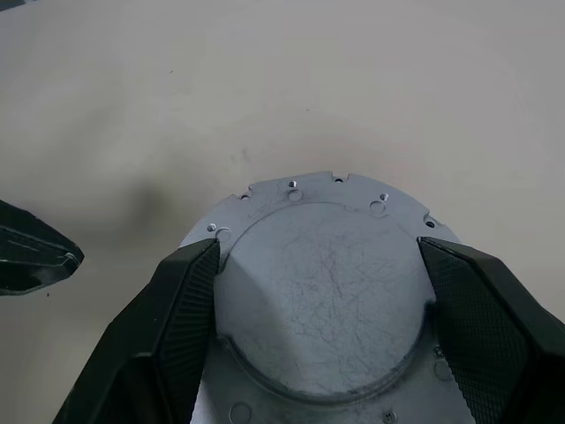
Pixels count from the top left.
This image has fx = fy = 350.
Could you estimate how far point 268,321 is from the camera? 0.084 meters.
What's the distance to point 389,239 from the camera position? 0.096 meters.
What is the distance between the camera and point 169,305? 0.064 meters.
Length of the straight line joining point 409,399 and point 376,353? 0.012 meters.
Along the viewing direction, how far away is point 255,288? 0.089 meters.
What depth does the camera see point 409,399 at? 0.077 meters.
